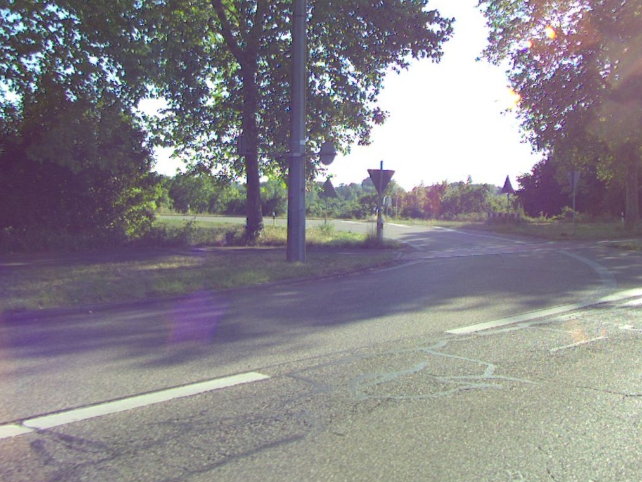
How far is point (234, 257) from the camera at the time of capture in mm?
16225

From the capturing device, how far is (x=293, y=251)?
1672 cm

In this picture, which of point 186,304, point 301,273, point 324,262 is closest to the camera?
point 186,304

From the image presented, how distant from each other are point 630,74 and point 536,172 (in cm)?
5226

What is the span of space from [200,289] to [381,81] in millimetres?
15898

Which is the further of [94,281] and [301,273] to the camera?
[301,273]

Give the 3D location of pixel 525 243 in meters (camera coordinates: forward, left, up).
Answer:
(24.91, -7.76, -0.08)

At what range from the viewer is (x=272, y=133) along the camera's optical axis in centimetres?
2131

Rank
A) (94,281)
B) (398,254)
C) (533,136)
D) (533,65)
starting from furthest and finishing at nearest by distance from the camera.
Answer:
(533,136)
(533,65)
(398,254)
(94,281)

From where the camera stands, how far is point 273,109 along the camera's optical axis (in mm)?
20187

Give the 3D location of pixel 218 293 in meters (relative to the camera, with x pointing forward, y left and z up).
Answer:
(10.77, 1.78, -0.87)

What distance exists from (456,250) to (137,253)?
11229mm

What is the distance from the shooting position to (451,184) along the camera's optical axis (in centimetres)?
6663

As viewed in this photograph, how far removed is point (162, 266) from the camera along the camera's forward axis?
1375cm

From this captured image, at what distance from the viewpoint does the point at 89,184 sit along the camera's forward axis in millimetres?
20707

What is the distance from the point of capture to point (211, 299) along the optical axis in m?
10.0

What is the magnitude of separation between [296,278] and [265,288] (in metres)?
1.53

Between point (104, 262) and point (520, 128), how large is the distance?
104 feet

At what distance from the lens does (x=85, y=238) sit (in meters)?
18.4

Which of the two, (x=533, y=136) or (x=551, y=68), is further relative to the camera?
(x=533, y=136)

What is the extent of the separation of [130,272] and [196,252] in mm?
5884

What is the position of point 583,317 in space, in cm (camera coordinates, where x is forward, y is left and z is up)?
(885, -348, -97)

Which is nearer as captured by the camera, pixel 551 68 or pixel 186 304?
pixel 186 304
